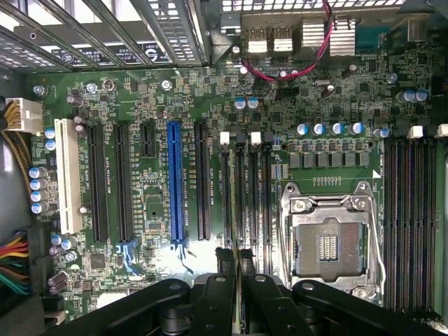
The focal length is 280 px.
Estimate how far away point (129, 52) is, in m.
0.182
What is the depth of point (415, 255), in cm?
21.2
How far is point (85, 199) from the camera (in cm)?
21.7
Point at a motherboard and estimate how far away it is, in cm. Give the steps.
Location: (190, 162)
Endpoints: (48, 193), (442, 177)
Span in the image = √((442 - 48)² + (193 - 177)²) = 394 px
Physical span ≈ 30.9 cm
Distance from the camera = focal length × physical span / span in the image = 280 × 30.9 / 394 = 22.0 cm
